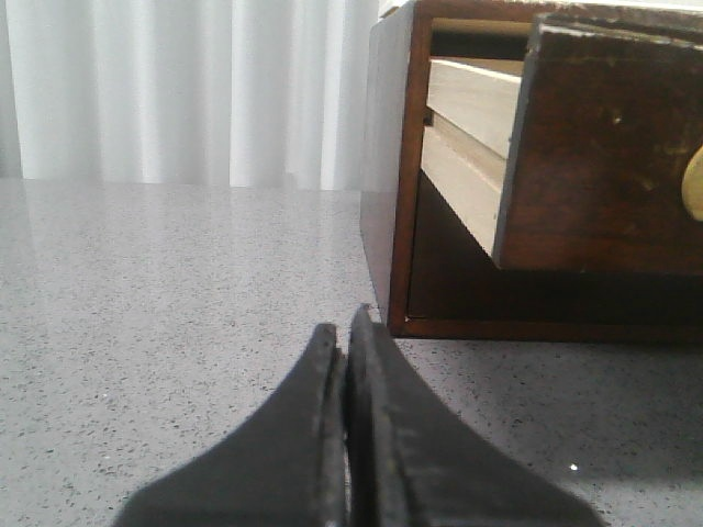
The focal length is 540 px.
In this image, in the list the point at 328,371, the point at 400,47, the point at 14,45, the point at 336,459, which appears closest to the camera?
the point at 336,459

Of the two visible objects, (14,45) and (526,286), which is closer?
(526,286)

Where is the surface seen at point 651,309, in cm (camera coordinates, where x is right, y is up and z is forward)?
(19.8, -4.6, 35.9)

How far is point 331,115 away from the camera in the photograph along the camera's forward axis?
0.735 meters

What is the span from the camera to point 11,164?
742 millimetres

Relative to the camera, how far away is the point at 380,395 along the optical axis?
8.7cm

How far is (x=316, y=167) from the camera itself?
0.761 metres

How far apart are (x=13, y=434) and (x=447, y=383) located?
21.9 centimetres

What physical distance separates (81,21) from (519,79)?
0.679 meters

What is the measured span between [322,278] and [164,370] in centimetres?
16.9

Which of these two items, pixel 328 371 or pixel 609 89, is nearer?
pixel 328 371

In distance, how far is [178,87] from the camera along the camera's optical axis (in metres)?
0.716

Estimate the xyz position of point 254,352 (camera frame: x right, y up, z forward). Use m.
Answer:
(-0.060, -0.070, 0.330)

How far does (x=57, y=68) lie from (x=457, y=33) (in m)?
0.596

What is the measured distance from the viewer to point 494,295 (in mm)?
349

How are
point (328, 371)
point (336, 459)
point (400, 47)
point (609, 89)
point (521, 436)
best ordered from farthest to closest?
1. point (400, 47)
2. point (521, 436)
3. point (609, 89)
4. point (328, 371)
5. point (336, 459)

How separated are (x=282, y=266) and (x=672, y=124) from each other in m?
0.352

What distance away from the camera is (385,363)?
99 millimetres

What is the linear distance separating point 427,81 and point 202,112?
0.493 meters

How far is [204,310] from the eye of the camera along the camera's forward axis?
0.385m

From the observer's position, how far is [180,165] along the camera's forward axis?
75.2cm

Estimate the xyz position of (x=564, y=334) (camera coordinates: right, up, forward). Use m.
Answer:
(0.141, -0.063, 0.360)
